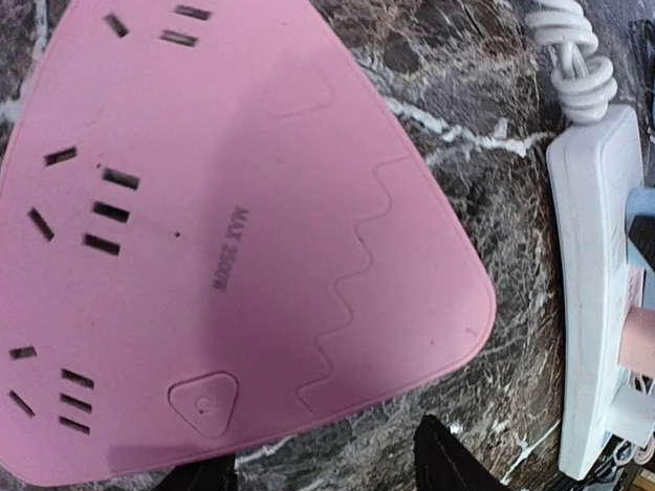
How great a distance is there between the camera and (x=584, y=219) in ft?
0.446

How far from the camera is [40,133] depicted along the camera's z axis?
6.3cm

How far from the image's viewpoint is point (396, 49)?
0.114 meters

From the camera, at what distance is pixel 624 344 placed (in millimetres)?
171

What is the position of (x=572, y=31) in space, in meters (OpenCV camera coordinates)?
(0.110, -0.095, 0.114)

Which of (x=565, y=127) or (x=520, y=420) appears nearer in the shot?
(x=565, y=127)

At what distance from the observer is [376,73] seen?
0.112 metres

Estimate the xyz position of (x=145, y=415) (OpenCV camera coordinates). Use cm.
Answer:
(-4.0, 3.8, 6.6)

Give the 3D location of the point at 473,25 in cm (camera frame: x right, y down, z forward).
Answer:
(6.4, -9.5, 12.8)

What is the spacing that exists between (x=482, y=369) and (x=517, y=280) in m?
0.047

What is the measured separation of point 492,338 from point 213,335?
139 mm

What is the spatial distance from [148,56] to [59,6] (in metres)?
0.045

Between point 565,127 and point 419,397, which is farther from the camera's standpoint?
point 565,127

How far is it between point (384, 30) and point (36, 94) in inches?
4.35

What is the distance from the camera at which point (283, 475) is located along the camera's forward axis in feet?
0.402

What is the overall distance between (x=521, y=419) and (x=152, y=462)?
21.8cm

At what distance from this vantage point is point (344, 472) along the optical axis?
135 mm

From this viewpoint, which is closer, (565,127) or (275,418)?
(275,418)

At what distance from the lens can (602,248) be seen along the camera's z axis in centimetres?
13.5

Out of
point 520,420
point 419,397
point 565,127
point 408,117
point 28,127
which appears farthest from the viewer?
point 520,420

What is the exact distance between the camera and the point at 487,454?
0.599 feet

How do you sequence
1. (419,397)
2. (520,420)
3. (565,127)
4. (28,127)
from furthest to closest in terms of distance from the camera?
(520,420) → (565,127) → (419,397) → (28,127)

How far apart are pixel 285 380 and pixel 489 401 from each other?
0.147 metres
